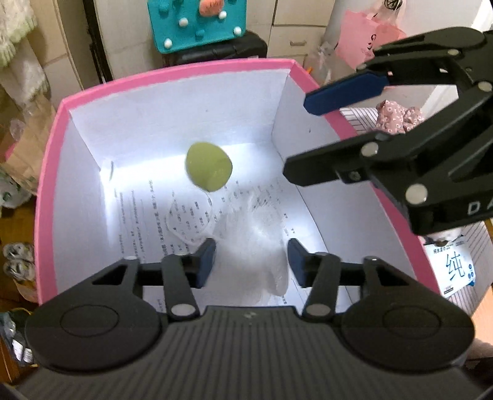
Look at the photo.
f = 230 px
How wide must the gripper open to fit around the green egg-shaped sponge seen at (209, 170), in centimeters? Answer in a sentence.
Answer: The width across the green egg-shaped sponge seen at (209, 170) works out to 4.5 centimeters.
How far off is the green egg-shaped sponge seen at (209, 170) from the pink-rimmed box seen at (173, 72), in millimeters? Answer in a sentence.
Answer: The distance of the pink-rimmed box seen at (173, 72) from the green egg-shaped sponge seen at (209, 170) is about 92 millimeters.
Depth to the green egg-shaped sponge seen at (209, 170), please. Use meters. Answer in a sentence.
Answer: The z-distance from the camera to the green egg-shaped sponge seen at (209, 170) is 0.206 meters.
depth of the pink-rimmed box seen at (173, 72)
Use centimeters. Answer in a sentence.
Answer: Seen from the camera, the pink-rimmed box seen at (173, 72) lies at a depth of 15.5 centimeters.
